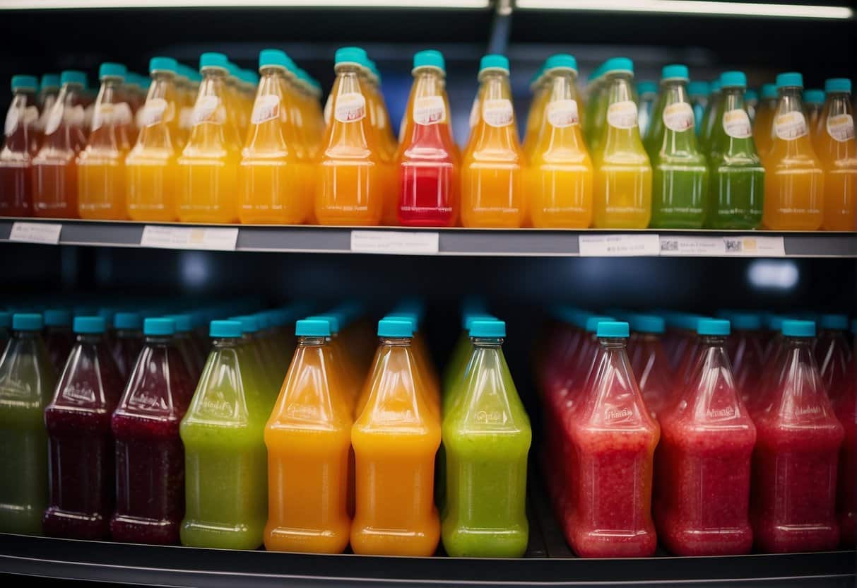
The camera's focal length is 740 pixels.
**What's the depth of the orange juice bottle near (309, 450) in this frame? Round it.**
About 63 cm.

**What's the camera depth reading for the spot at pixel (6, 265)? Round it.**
About 88 cm.

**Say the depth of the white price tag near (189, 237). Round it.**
About 65 cm.

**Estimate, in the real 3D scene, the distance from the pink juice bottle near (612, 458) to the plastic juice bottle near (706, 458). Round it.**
About 8 cm.

